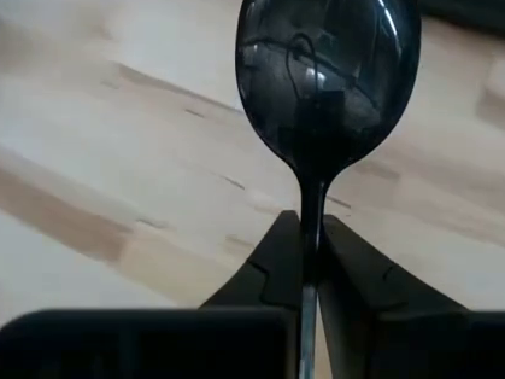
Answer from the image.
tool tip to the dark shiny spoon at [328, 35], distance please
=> 5.2 centimeters
